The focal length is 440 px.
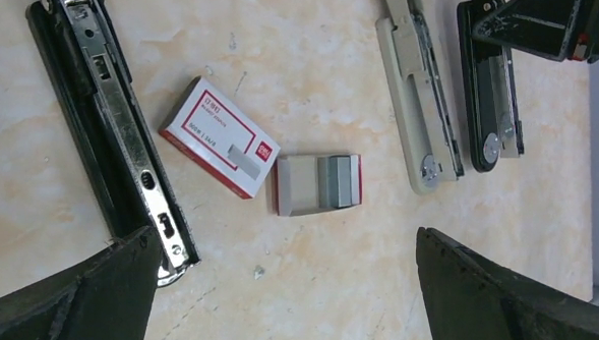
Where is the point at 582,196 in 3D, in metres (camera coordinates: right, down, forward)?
(0.403, 0.039, 0.632)

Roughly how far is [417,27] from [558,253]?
0.41 meters

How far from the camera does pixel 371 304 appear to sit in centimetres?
35.1

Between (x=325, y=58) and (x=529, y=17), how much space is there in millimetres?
166

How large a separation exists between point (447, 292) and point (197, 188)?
0.17m

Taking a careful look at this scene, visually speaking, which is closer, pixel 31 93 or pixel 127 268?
pixel 127 268

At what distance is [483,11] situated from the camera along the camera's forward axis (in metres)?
0.38

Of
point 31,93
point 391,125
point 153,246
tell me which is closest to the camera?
point 153,246

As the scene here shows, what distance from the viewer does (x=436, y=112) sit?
0.36 meters

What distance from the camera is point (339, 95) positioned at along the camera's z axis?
32.9 centimetres

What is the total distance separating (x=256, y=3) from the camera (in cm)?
28.3

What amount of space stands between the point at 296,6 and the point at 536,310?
0.874 ft

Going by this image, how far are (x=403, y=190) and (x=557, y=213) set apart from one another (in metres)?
0.33

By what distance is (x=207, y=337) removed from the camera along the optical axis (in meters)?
0.26

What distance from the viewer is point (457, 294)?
11.4cm

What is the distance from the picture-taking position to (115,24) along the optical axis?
0.745 feet

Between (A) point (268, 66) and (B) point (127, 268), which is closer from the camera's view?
(B) point (127, 268)

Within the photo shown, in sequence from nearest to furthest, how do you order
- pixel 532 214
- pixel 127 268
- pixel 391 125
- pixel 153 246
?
pixel 127 268 → pixel 153 246 → pixel 391 125 → pixel 532 214

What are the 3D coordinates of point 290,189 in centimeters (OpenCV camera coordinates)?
(-0.6, 1.3, 28.3)

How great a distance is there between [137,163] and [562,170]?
1.884 feet

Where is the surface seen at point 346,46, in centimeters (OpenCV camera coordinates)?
(3.5, -9.3, 33.4)

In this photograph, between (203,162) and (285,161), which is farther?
(285,161)

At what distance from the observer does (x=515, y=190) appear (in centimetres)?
50.5
